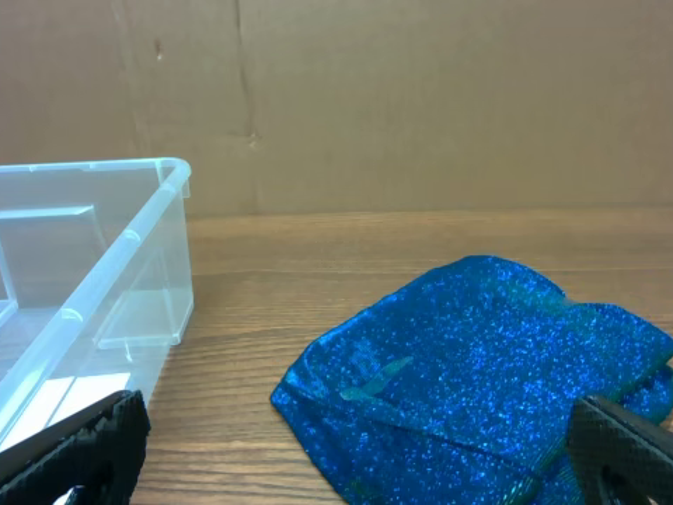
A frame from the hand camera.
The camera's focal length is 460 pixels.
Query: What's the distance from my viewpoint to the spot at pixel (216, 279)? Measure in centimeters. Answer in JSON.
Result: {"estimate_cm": 48.9}
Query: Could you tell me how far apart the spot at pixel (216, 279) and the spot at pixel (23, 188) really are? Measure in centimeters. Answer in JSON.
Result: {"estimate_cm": 18.8}
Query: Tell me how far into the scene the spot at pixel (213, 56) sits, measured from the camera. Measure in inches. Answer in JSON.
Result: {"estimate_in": 22.0}
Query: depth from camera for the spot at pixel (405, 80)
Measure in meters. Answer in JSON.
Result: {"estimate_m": 0.564}
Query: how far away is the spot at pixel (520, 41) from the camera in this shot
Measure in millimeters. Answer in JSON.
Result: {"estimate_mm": 540}
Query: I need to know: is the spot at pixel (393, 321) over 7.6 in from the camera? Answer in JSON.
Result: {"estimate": true}
